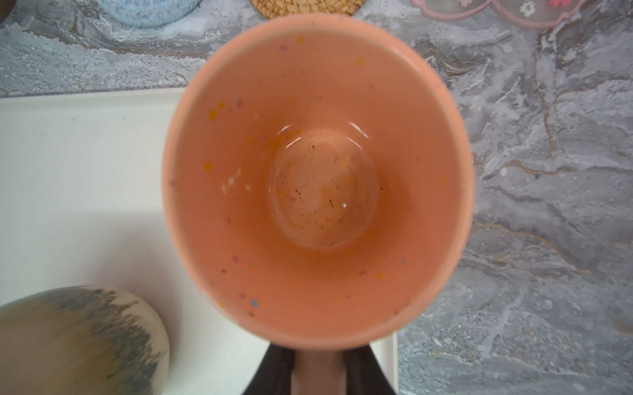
Measured from the camera, the peach-orange cup seen at (318, 177) is 125mm away.
Measured from the camera, the surface at (132, 164) is 169mm away.
Measured from the camera, the surface at (68, 352) is 100mm away.
